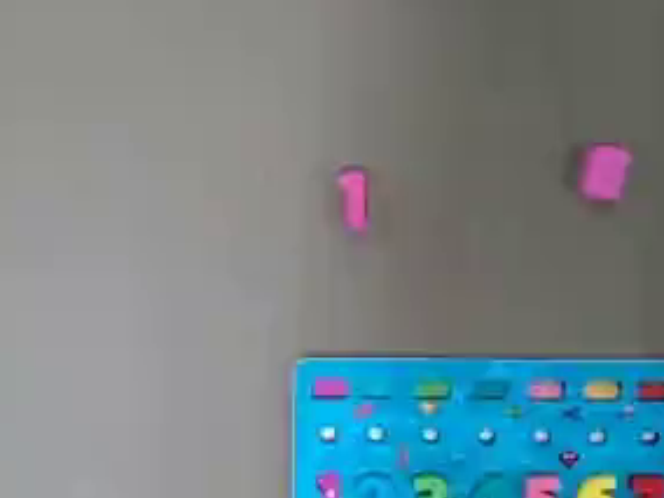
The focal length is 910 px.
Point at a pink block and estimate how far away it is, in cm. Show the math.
Pixel: (604, 174)
Edges: (597, 202), (610, 143)
Apparent size = sqrt((610 - 597)^2 + (202 - 143)^2) = 60 px
Actual size: about 3.8 cm
Distance = focal length * actual size / apparent size = 910 * 3.8 / 60 = 57.6 cm
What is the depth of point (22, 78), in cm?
59.2
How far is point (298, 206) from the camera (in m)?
0.605
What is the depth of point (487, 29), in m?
0.582
